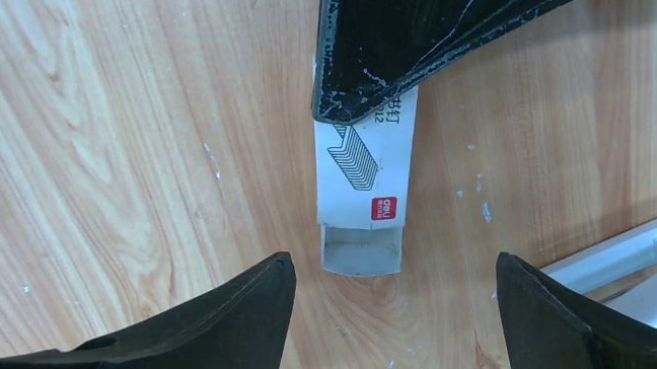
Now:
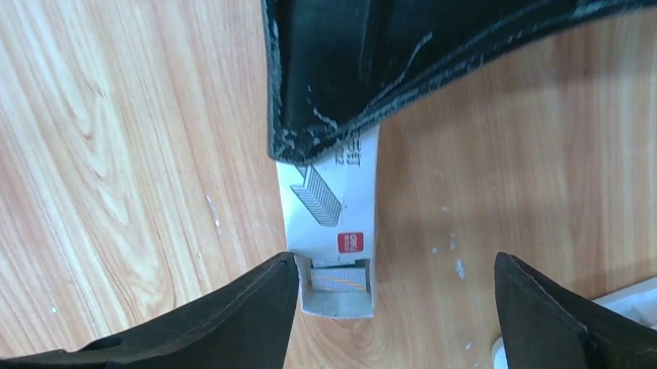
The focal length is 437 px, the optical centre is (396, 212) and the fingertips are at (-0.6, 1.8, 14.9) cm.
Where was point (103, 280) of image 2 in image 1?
[85, 249]
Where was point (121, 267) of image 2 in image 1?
[105, 233]
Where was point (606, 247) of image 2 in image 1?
[633, 180]
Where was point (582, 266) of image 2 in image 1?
[609, 200]
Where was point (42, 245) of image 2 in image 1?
[5, 213]
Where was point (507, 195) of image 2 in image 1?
[535, 129]
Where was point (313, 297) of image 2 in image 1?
[335, 256]
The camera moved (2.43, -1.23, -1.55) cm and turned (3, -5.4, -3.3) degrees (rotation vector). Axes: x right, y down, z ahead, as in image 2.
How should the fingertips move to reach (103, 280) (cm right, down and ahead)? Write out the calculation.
In image 1: (85, 249)
Lens distortion: small
Without the rotation = (85, 249) rotated by (-3, 5.4, 3.3) degrees = (140, 253)
Shift in x = 140 − 103 = 37 px
Pixels from centre = 140 − 396 = -256 px
Depth = (focal length × move right − pixels from centre × move ahead) ÷ shift = (437 × 2.43 − (-256) × (-1.55)) ÷ 37 = (1061.91 − 396.8) ÷ 37 = 665.11 ÷ 37 = 18.0 cm
Right of the camera = (x − centre x) × depth ÷ focal length = (103 − 396) × 18.0 ÷ 437 = -12.1 cm
Down from the camera = (y − centre y) × depth ÷ focal length = (280 − 212) × 18.0 ÷ 437 = 2.8 cm
From the fingertips = (right, down, depth) − fingertips = (-12.1, 2.8, 18.0) − (-0.6, 1.8, 14.9) = (-11.5, 1.0, 3.1) cm
Between the fingers? no
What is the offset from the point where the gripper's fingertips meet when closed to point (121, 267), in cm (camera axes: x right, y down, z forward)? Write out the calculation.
In image 1: (105, 233)
Lens distortion: small
Without the rotation = (105, 233) rotated by (-3, 5.4, 3.3) degrees = (159, 239)
Shift in x = 159 − 121 = 38 px
Pixels from centre = 159 − 396 = -237 px
Depth = (focal length × move right − pixels from centre × move ahead) ÷ shift = (437 × 2.43 − (-237) × (-1.55)) ÷ 38 = (1061.91 − 367.35) ÷ 38 = 694.56 ÷ 38 = 18.3 cm
Right of the camera = (x − centre x) × depth ÷ focal length = (121 − 396) × 18.3 ÷ 437 = -11.5 cm
Down from the camera = (y − centre y) × depth ÷ focal length = (267 − 212) × 18.3 ÷ 437 = 2.3 cm
From the fingertips = (right, down, depth) − fingertips = (-11.5, 2.3, 18.3) − (-0.6, 1.8, 14.9) = (-10.9, 0.5, 3.4) cm
Between the fingers? no
